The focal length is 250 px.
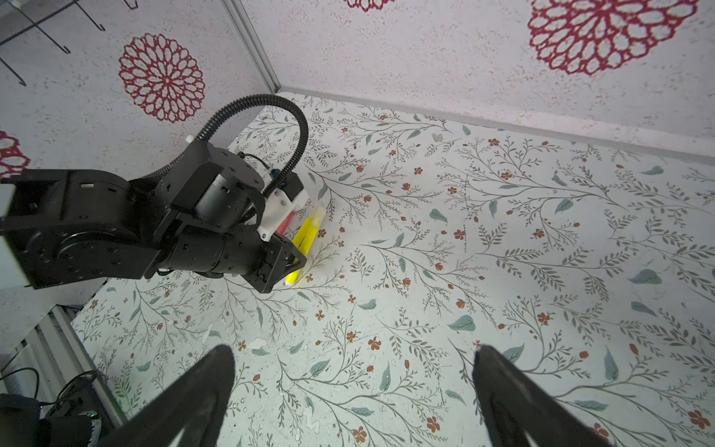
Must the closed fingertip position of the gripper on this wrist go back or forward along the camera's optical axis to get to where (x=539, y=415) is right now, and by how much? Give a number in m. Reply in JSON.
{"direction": "back", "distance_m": 0.031}

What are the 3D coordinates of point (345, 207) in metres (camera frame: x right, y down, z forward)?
(-0.019, -0.017, 0.476)

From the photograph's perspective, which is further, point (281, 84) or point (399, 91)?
point (281, 84)

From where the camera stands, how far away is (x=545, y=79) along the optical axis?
0.422 meters

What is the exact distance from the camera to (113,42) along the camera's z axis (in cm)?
48.9

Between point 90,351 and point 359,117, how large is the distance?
68.6 centimetres

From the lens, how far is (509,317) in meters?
0.324

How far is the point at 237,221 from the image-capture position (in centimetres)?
24.5

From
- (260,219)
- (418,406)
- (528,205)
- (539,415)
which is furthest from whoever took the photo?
(528,205)

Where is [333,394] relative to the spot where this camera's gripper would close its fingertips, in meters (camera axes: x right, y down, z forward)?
(-0.027, 0.169, 0.235)

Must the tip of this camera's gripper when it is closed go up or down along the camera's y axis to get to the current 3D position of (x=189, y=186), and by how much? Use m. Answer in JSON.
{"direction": "up", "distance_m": 0.075}

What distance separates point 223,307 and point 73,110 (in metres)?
0.458

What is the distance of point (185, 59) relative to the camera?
23.44 inches

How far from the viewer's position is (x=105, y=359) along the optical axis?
1.451 ft

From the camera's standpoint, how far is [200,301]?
45.3 centimetres

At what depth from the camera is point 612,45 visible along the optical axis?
0.351m

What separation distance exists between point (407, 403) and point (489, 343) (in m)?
0.125

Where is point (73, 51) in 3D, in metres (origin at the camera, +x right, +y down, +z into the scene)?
(-0.510, -0.280, 0.451)

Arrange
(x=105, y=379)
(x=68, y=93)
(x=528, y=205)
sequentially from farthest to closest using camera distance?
(x=68, y=93), (x=105, y=379), (x=528, y=205)

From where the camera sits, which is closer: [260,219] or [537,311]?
[260,219]

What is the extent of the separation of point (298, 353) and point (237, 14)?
0.759 metres

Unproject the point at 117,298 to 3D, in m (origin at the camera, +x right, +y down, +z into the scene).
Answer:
(-0.482, 0.156, 0.505)

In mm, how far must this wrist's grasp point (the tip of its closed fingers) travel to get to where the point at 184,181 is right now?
199

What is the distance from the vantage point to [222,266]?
277mm

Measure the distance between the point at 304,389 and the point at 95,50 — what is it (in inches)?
26.78

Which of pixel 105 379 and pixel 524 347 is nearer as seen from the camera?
pixel 524 347

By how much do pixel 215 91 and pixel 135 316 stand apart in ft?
1.751
